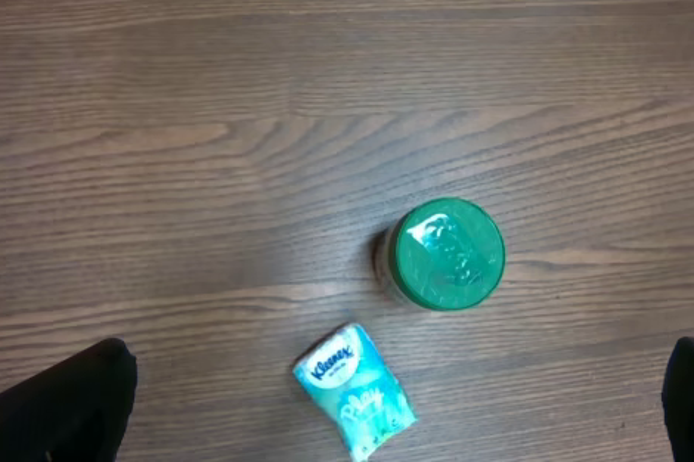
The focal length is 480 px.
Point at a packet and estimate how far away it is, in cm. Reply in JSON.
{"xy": [346, 378], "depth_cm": 30.2}
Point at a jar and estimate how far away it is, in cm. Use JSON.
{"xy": [440, 250], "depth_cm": 27.1}
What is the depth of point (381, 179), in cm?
36.5
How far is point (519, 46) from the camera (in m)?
0.406
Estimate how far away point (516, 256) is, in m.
0.369
